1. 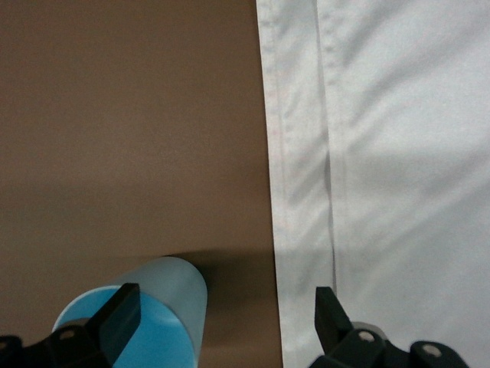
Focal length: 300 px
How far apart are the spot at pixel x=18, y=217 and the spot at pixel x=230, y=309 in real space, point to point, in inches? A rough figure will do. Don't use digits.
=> seven inches
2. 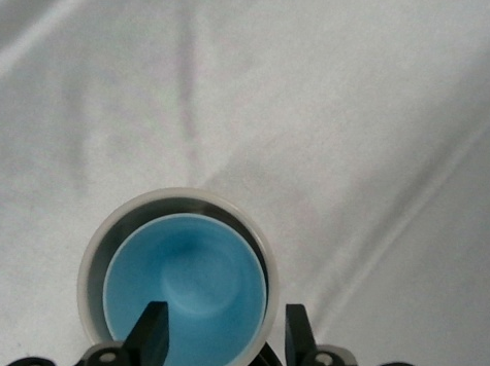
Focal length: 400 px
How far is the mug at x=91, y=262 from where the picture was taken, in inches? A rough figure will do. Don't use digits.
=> seven inches
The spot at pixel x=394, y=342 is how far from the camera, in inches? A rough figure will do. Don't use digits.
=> ten inches
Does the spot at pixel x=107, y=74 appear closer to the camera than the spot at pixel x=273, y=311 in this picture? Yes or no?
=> no
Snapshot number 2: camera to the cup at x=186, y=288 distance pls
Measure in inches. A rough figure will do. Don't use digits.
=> ten inches
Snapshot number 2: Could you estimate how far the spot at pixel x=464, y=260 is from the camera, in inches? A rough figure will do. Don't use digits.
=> eleven inches
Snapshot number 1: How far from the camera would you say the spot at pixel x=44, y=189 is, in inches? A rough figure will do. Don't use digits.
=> nine inches
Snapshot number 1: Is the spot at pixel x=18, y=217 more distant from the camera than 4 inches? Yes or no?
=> yes
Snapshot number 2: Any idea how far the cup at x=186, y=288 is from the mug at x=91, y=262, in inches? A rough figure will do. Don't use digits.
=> three inches
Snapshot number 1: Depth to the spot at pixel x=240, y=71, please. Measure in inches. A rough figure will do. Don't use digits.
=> eight inches
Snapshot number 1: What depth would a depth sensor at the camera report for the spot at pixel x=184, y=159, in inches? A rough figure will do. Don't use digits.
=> nine inches
